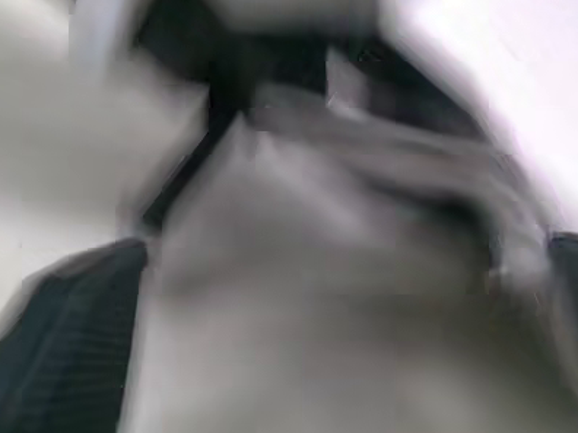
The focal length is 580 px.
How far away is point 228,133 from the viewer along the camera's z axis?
0.151 meters

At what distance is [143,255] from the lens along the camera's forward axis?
98 mm

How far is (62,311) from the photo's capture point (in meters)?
0.068

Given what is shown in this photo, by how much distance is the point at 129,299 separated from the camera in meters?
0.089

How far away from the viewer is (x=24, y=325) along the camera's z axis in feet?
0.227

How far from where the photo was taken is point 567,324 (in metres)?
0.095

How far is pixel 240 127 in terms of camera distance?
6.15 inches
